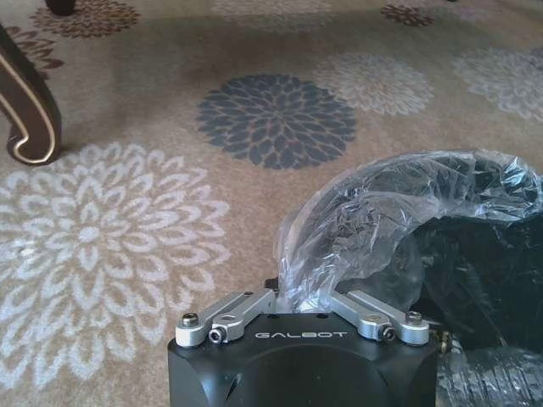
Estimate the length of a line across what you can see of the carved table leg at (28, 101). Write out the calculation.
Physical size ~ 19.9 cm
Opposite edges: (20, 50), (38, 164)
Size in pixels = sqrt((38 - 20)**2 + (164 - 50)**2) = 115 px
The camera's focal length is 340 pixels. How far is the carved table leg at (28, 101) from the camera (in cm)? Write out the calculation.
Depth = focal length * physical size / size in pixels = 340 * 19.9 / 115 = 58.8 cm
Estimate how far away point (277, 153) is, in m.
0.708
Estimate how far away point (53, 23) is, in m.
0.995
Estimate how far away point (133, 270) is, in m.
0.506
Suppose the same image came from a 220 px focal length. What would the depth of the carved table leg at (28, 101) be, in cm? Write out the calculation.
Depth = focal length * physical size / size in pixels = 220 * 19.9 / 115 = 38.1 cm
